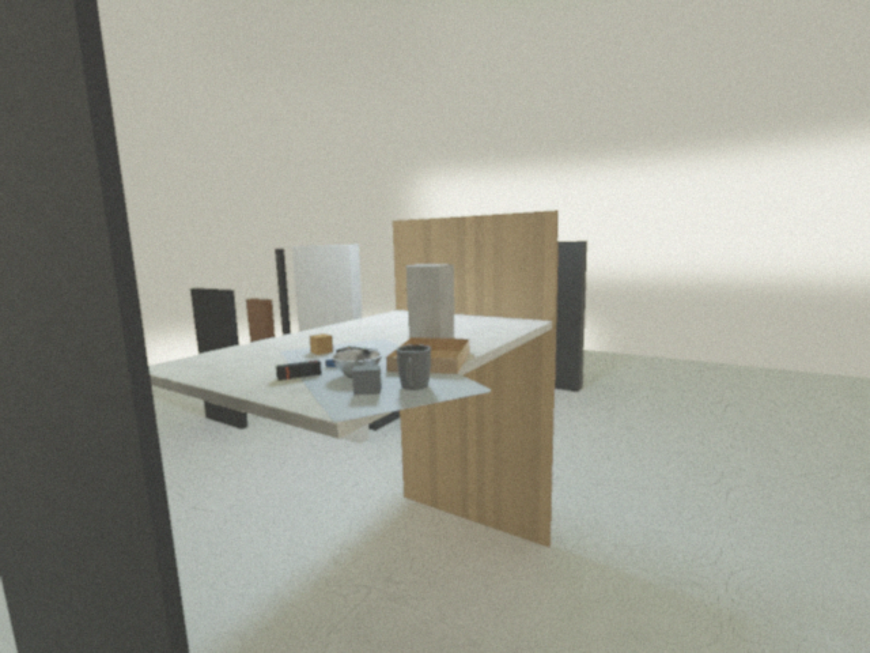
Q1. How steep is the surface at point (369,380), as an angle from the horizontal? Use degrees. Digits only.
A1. 90

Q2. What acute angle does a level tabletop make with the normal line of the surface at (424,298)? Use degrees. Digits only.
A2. 0

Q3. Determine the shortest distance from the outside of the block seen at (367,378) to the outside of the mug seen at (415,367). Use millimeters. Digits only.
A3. 34

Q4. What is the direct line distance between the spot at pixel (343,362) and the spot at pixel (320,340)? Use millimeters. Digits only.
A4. 290

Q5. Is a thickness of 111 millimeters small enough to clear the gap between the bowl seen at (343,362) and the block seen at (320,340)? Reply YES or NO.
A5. YES

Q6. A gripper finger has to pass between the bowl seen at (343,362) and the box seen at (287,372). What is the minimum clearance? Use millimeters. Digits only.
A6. 33

